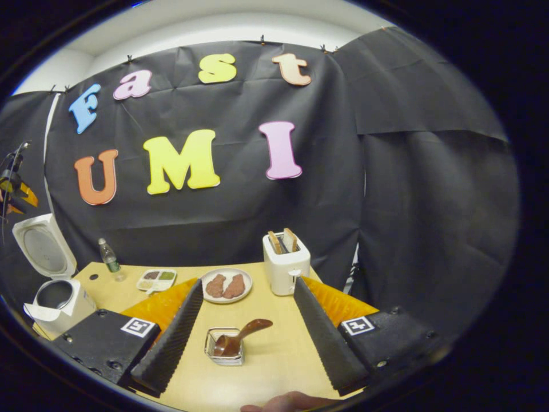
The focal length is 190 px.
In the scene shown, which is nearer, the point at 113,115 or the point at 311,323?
the point at 311,323

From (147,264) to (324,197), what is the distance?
1.012 meters

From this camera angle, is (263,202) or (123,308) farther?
(263,202)

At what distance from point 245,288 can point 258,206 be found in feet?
1.391

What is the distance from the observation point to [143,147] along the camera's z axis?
669 mm

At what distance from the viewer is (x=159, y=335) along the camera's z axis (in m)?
0.056

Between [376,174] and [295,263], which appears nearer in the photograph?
[295,263]

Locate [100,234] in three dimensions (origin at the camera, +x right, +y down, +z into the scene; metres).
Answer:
(-0.903, 0.168, 0.630)

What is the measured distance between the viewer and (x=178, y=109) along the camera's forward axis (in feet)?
2.248

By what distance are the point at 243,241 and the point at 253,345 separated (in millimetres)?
575

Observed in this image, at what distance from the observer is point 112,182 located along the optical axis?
63.2 centimetres

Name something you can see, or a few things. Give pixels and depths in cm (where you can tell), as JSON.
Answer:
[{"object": "small clear holder", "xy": [222, 353]}, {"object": "white toaster", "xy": [285, 265], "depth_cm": 49.8}, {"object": "wooden table", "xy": [277, 366]}, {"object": "small divided dish", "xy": [155, 280], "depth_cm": 56.4}, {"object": "brown wooden spoon", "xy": [242, 333]}, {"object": "water bottle", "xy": [108, 257]}]

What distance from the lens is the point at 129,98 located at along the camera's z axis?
1.863 ft

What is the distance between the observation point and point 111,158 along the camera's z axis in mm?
608

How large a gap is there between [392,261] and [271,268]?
0.638m

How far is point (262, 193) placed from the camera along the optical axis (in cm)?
83.9

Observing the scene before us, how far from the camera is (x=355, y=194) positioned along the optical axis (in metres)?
0.917

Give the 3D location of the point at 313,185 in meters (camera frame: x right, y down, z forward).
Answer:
(0.196, -0.113, 0.892)
